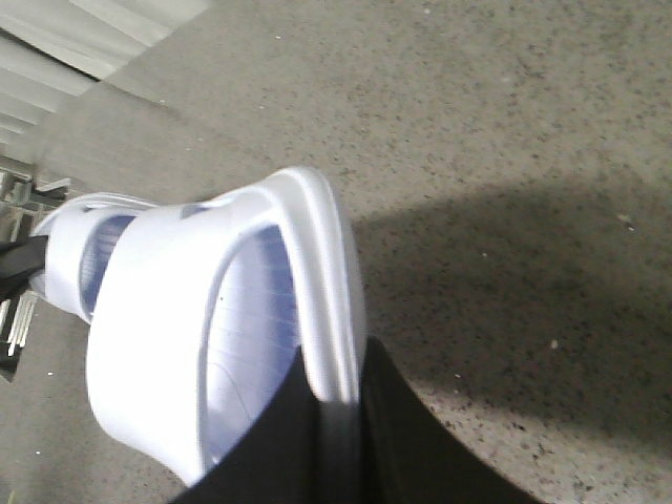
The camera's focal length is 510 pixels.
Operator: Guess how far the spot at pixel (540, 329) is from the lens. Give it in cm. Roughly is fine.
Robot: about 23cm
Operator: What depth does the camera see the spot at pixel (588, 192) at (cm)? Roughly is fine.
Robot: about 24cm
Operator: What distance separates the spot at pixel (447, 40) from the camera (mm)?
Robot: about 330mm
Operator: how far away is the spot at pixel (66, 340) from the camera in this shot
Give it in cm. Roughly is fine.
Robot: about 68cm
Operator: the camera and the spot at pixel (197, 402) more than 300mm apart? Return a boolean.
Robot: false
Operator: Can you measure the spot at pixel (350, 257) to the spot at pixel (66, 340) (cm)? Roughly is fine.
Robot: about 69cm
